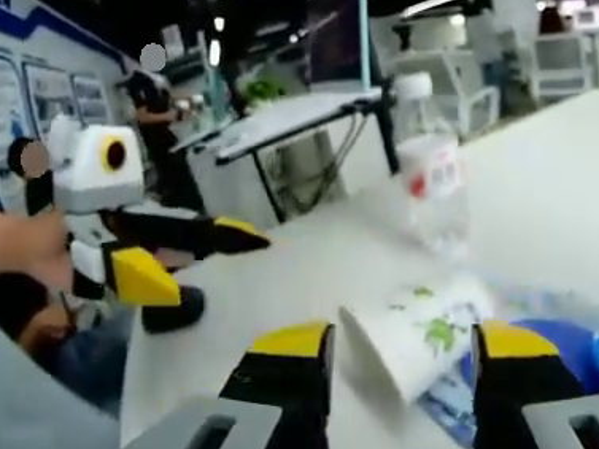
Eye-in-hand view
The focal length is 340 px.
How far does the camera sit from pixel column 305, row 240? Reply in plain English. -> About 459 mm.
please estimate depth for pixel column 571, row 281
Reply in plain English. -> It's 209 mm away.
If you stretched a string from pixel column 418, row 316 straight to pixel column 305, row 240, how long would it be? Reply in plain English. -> About 289 mm.
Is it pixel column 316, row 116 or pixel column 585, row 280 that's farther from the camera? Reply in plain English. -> It would be pixel column 316, row 116.
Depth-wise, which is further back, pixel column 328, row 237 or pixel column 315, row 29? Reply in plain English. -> Probably pixel column 315, row 29.
